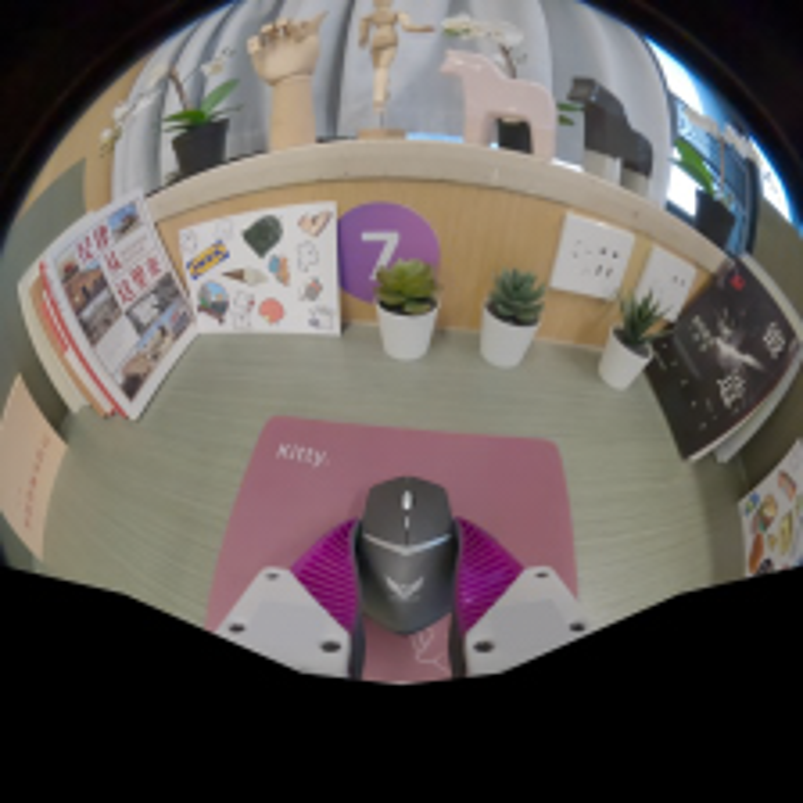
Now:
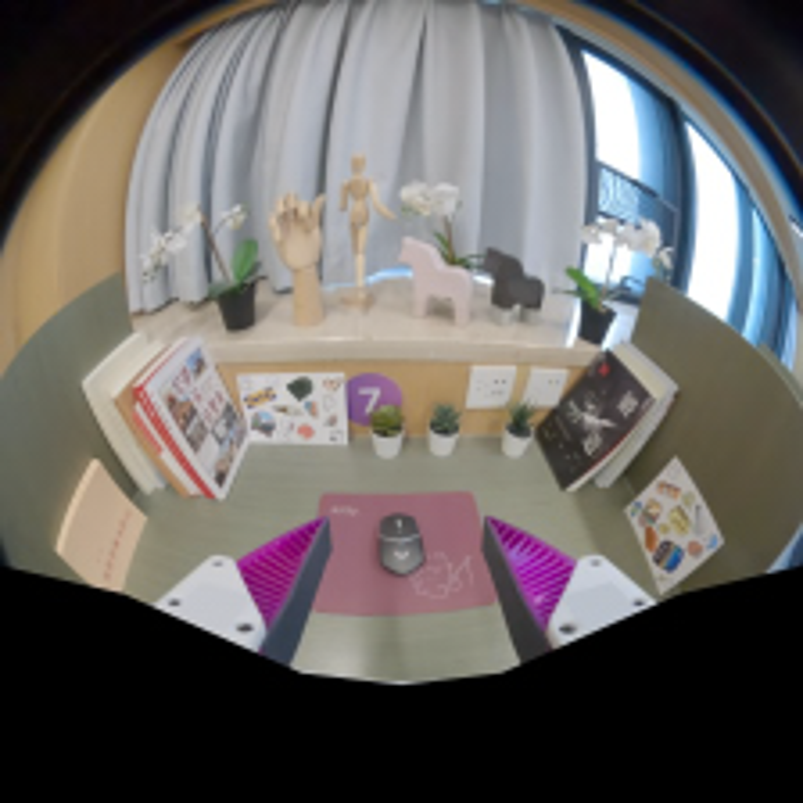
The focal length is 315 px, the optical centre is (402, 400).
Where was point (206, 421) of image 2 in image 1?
[120, 298]
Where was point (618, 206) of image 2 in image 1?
out of view
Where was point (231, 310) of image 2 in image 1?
[188, 150]
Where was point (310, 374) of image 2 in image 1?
[278, 210]
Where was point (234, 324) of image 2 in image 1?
[191, 168]
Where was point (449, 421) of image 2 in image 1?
[523, 300]
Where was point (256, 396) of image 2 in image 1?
[202, 258]
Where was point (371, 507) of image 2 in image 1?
[355, 452]
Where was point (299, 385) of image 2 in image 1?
[260, 230]
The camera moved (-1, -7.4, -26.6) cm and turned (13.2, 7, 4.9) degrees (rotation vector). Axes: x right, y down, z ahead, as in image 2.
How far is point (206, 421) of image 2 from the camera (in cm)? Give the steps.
Same point in image 1: (120, 298)
Lens distortion: too large to triangulate
Estimated depth: about 46.7 cm
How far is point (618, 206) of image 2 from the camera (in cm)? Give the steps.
Same point in image 1: out of view, so can't triangulate
Estimated depth: about 77.1 cm
